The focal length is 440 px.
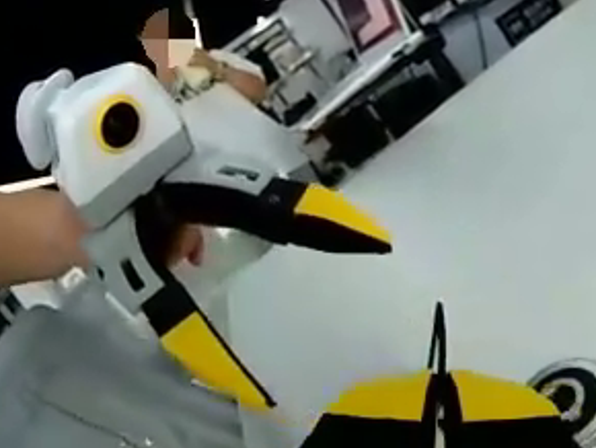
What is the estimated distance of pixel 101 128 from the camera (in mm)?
197

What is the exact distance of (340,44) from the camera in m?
4.651

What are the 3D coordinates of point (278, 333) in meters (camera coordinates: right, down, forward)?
(-0.022, 0.100, 0.392)

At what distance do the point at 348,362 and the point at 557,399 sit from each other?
16.7 centimetres

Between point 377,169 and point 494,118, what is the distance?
19.2 centimetres

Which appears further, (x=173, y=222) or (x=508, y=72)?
(x=508, y=72)

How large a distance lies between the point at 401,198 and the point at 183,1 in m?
4.186

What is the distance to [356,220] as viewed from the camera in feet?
0.653

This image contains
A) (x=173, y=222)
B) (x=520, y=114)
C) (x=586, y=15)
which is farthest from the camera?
(x=586, y=15)

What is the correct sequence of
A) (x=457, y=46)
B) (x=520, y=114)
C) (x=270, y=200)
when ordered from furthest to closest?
1. (x=457, y=46)
2. (x=520, y=114)
3. (x=270, y=200)

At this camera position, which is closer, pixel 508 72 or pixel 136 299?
pixel 136 299

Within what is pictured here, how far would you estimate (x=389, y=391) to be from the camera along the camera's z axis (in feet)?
0.304

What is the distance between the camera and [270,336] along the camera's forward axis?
40.0 centimetres

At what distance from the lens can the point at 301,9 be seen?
4538mm

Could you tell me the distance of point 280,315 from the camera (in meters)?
0.423

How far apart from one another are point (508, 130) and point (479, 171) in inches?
2.88

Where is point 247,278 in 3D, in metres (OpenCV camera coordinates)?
(-0.072, 0.075, 0.603)

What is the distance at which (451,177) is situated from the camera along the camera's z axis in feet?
1.319

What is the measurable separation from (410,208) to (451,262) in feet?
0.416

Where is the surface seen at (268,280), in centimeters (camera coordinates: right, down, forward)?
(-3.8, 6.9, 53.4)

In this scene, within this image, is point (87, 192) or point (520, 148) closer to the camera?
point (87, 192)

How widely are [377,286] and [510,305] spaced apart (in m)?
0.134

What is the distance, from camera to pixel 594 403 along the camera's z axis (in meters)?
0.116
